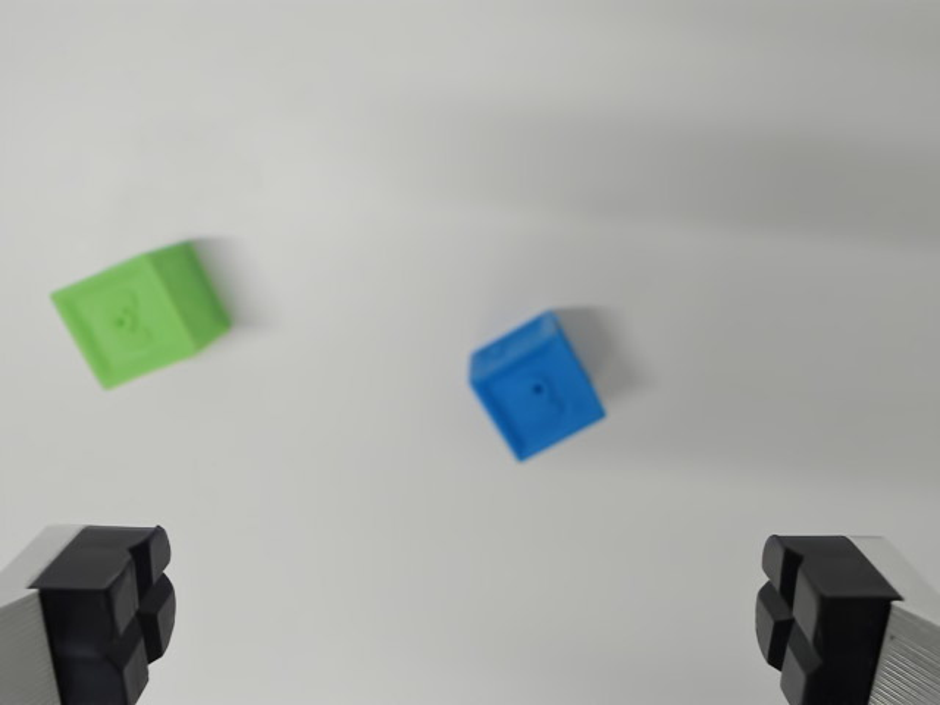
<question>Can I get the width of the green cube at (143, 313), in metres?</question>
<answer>0.054 metres</answer>
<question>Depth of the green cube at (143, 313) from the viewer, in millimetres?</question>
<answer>376 millimetres</answer>
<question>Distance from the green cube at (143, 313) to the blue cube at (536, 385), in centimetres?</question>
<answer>20.2 centimetres</answer>
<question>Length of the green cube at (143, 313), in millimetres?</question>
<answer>76 millimetres</answer>
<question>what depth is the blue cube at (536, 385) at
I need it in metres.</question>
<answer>0.386 metres</answer>
